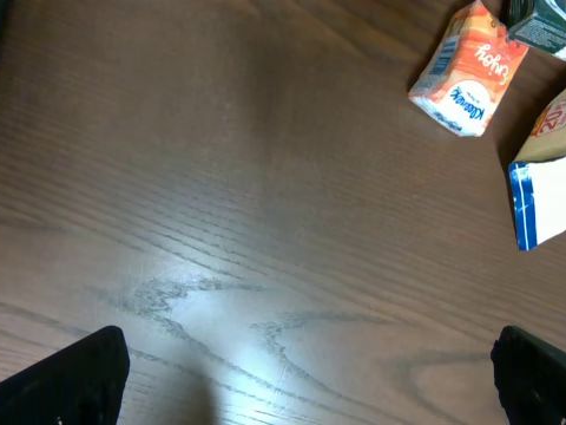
1. how far between the point at 239,215 and the point at 451,125
Report lengths in centimetres.
16
2. Estimate how far from the lens the point at 533,117 is. Report lengths in centimetres.
28
3. Depth to the point at 111,157, please. Report lengths in centimetres.
27
4. For this image, determine the depth of the point at 430,124. Report lengths in centimetres.
28
